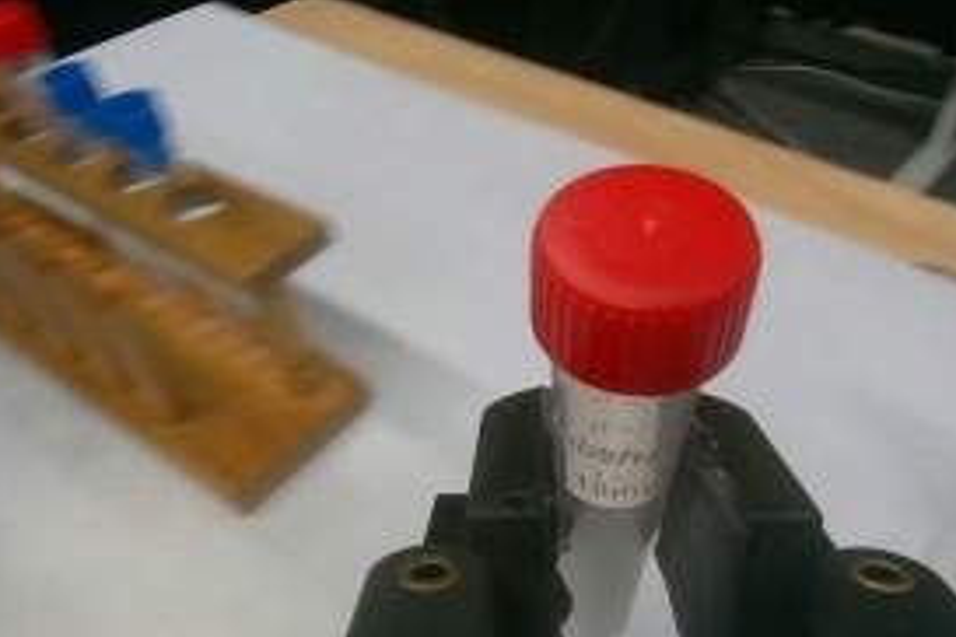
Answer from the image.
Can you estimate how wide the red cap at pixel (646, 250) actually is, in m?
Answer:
Approx. 0.019 m
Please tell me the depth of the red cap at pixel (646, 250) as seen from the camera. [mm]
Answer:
Approx. 66 mm
